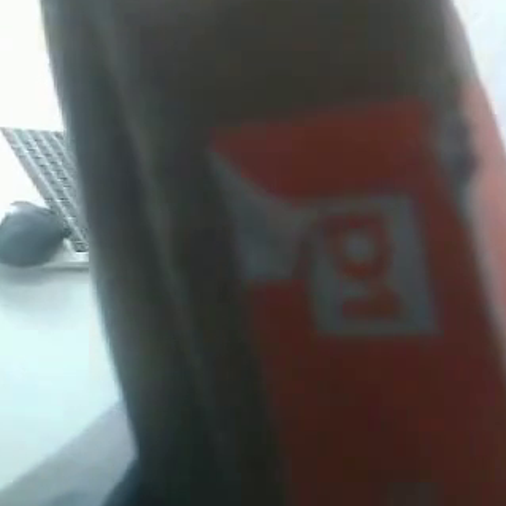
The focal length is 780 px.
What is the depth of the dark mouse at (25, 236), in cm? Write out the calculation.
Real size ≈ 7.1 cm
Edge pixels: (5, 217), (50, 259)
Size in the image = sqrt((50 - 5)^2 + (259 - 217)^2) = 62 px
Depth = focal length * real size / size in the image = 780 * 7.1 / 62 = 89.3 cm
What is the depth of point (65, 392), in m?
0.714
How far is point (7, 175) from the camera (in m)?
0.999
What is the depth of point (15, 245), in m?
0.867
